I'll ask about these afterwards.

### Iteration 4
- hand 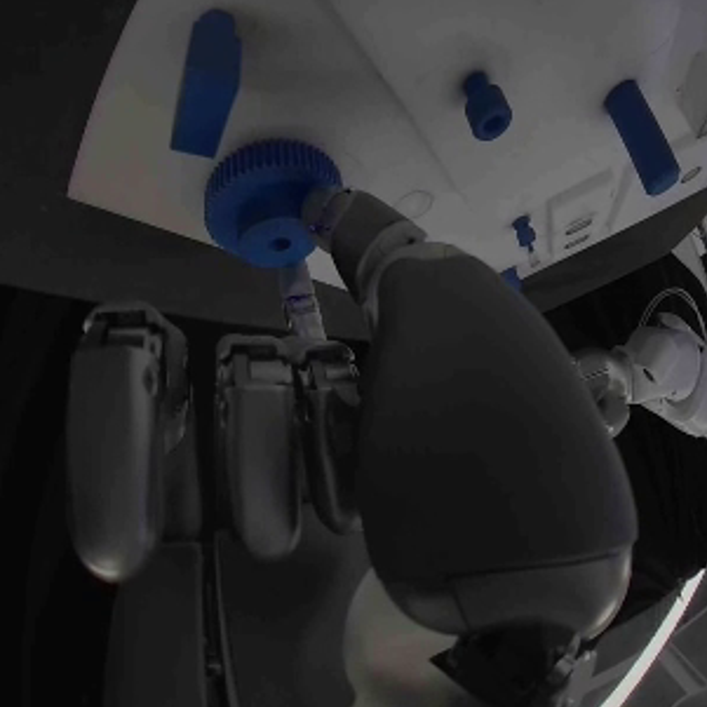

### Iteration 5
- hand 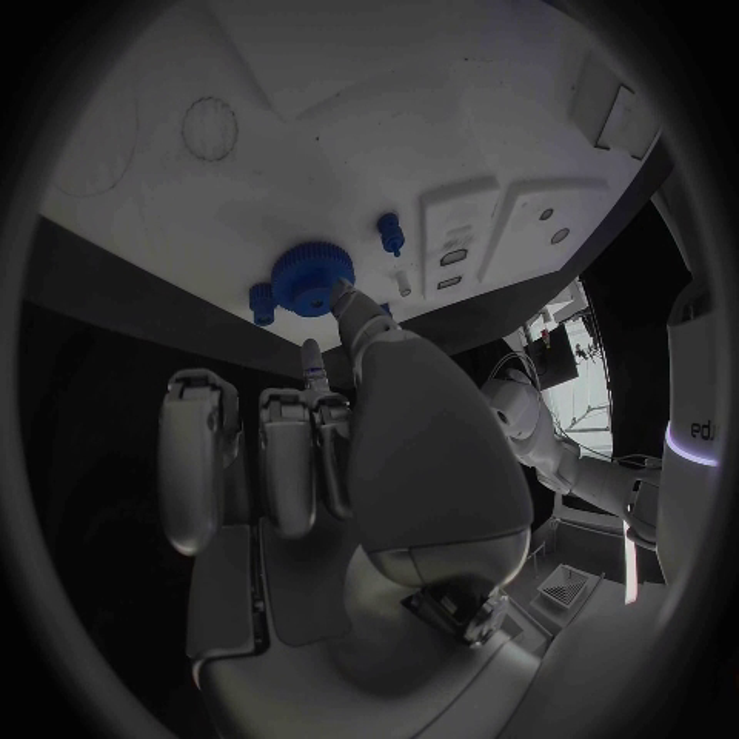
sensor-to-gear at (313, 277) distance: 12.7 cm
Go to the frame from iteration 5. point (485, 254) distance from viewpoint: 16.2 cm
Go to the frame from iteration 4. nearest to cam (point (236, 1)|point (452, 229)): point (236, 1)
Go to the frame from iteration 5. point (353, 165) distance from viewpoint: 8.0 cm
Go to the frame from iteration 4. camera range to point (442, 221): 18.5 cm
